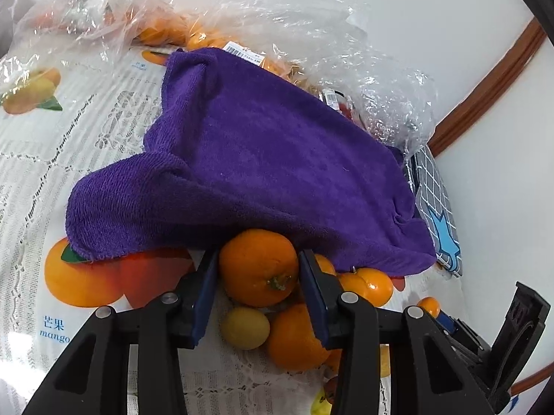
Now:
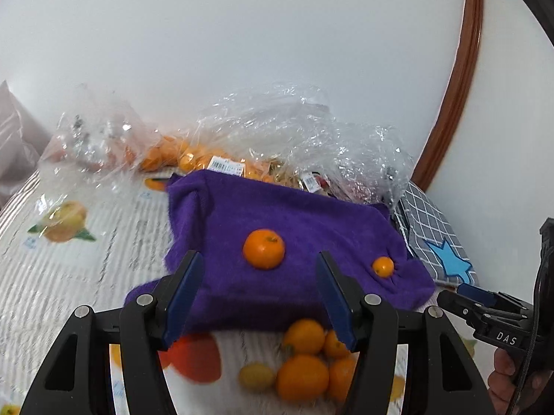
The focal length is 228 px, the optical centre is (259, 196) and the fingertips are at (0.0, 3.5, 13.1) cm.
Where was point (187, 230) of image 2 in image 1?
[184, 100]
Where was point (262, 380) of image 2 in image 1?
[255, 338]
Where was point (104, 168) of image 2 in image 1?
[96, 30]
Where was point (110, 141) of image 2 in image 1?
[111, 1]
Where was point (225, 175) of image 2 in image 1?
[241, 60]
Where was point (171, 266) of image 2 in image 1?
[151, 144]
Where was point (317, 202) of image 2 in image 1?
[336, 121]
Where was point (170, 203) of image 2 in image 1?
[169, 72]
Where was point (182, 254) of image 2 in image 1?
[169, 128]
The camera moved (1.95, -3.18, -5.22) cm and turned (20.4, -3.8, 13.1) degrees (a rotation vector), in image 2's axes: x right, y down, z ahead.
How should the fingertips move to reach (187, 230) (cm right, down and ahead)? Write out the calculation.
Same point in image 1: (184, 100)
Lens distortion: too large to triangulate
Depth by eye ≈ 20.5 cm
Right of the camera ≈ -6.7 cm
Down from the camera ≈ 3.2 cm
From the fingertips = (right, down, depth) - fingertips = (-6.7, 3.2, 20.5) - (0.0, 3.5, 13.1) = (-6.7, -0.3, 7.4) cm
Between the fingers? no
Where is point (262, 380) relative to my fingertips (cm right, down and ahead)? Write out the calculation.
Same point in image 1: (255, 338)
Lens distortion: too large to triangulate
Depth by eye ≈ 11.8 cm
Right of the camera ≈ 0.3 cm
Down from the camera ≈ 12.6 cm
From the fingertips = (right, down, depth) - fingertips = (0.3, 12.6, 11.8) - (0.0, 3.5, 13.1) = (0.3, 9.1, -1.3) cm
Between the fingers? no
